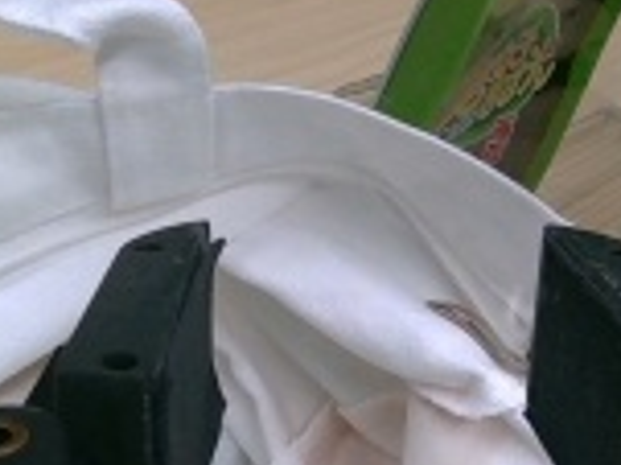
How far back from the lens is the spot at pixel <417, 55>? Tell me briefly. Looks like 23.3 cm.
how about the spot at pixel <121, 409>, is it farther than 3 cm from the camera yep
Which one is more distant from the lens: the spot at pixel <429, 244> or the spot at pixel <100, 446>? Tell me briefly. The spot at pixel <429, 244> is deeper.
Guess how far the spot at pixel <162, 174> is from the lens. Tell me briefly. The spot at pixel <162, 174> sits about 19.5 cm away.
Can you tell how far the spot at pixel <178, 207> is from the camera? Tell me briefly. That's 20.4 cm.
How far from the camera would you say the spot at pixel <104, 10> is? Tell me briefly. I'd say 16.6 cm.
Could you work out the distance between the spot at pixel <417, 55> and the spot at pixel <100, 446>? Tell me briefly. Straight line: 17.4 cm.
